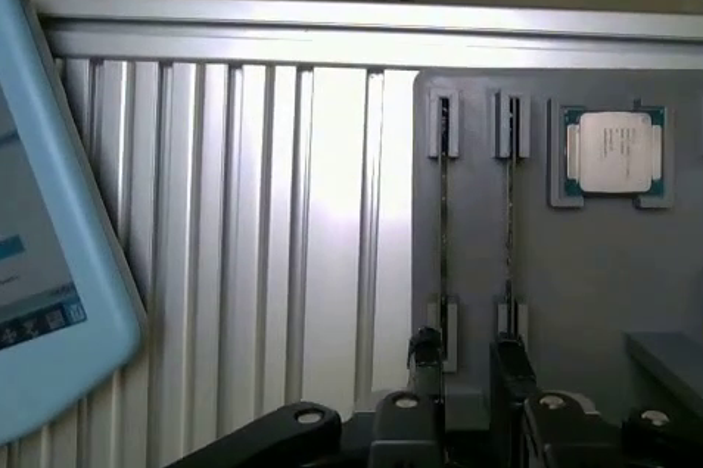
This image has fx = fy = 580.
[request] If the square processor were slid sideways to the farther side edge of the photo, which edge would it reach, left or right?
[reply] left
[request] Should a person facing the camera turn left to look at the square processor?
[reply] yes
